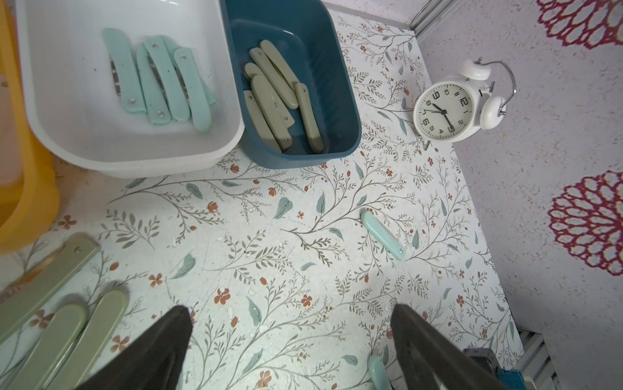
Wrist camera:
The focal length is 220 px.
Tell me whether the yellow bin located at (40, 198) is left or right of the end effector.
left
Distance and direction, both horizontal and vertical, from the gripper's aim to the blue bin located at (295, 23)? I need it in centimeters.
left by 0.1 centimetres; up by 15.6 centimetres
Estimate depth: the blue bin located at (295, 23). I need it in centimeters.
roughly 33.8 centimetres
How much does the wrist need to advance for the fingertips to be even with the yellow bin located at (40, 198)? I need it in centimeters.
roughly 8.8 centimetres
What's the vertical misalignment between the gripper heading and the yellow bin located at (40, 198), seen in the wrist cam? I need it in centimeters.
up by 0.9 centimetres
